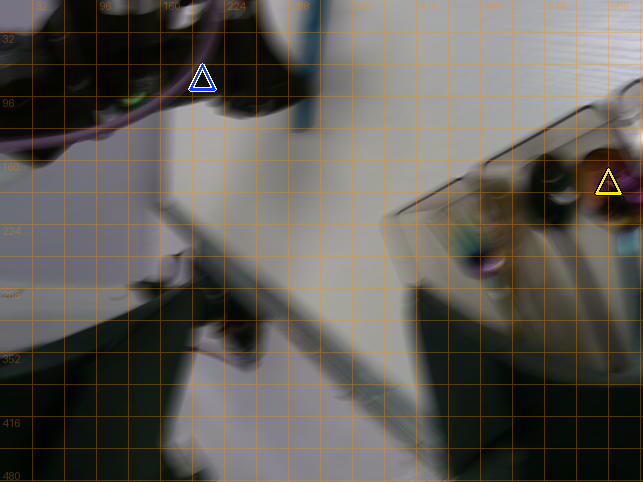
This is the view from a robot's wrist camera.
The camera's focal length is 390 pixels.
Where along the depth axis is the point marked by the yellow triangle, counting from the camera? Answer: 0.230 m.
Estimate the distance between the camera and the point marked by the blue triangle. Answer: 0.332 m.
